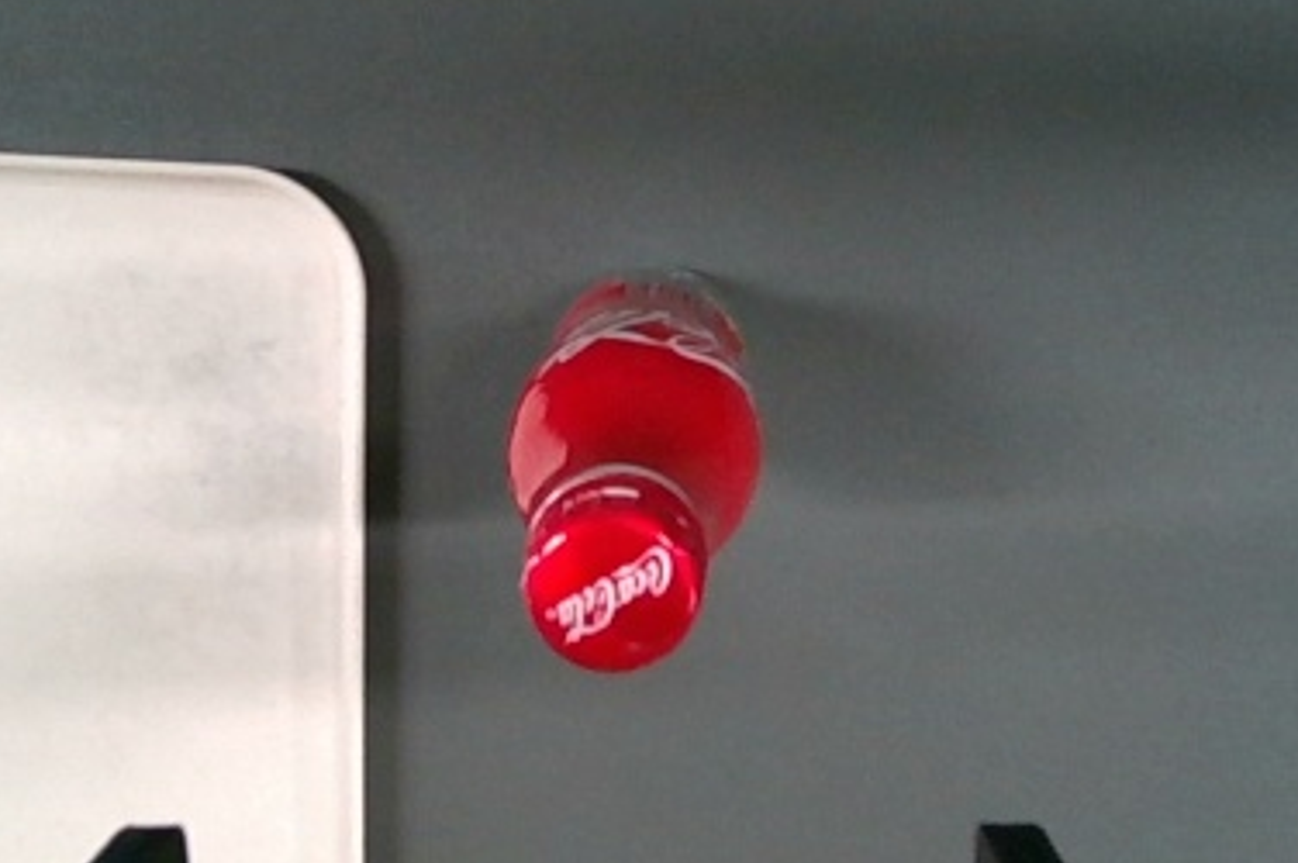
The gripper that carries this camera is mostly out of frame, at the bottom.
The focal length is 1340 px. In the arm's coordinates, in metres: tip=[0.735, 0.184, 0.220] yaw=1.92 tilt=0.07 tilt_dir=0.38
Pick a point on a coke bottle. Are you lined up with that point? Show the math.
Coke bottle: at (630, 419)
Spot straight below the gripper: (586, 692)
Offset right in the image: about 0.007 m
Offset up in the image: about 0.034 m
Image right, in the arm's axes = (cos(yaw), sin(yaw)) = (cos(1.92), sin(1.92)) = (-0.342, 0.940)
Image up, in the arm's axes = (-sin(yaw), cos(yaw)) = (-0.940, -0.342)
Move = offset right * image right + offset up * image up = 0.007 * (-0.342, 0.940) + 0.034 * (-0.940, -0.342) = (-0.034, -0.005) m
New position = tip + move = (0.735, 0.184) + (-0.034, -0.005) = (0.701, 0.179) m
Distance to move = sqrt((-0.034)^2 + (-0.005)^2) = 0.034 m
Lined up (within 0.02 m)? 0.034 >= 0.02, so no
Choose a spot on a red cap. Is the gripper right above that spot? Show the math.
Red cap: at (616, 547)
Spot straight below the gripper: (586, 692)
Offset right in the image: about 0.005 m
Offset up in the image: about 0.023 m
Image right, in the arm's axes = (cos(yaw), sin(yaw)) = (cos(1.92), sin(1.92)) = (-0.342, 0.940)
Image up, in the arm's axes = (-sin(yaw), cos(yaw)) = (-0.940, -0.342)
Move = offset right * image right + offset up * image up = 0.005 * (-0.342, 0.940) + 0.023 * (-0.940, -0.342) = (-0.023, -0.003) m
New position = tip + move = (0.735, 0.184) + (-0.023, -0.003) = (0.712, 0.181) m
Distance to move = sqrt((-0.023)^2 + (-0.003)^2) = 0.023 m
Lined up (within 0.02 m)? 0.023 >= 0.02, so no
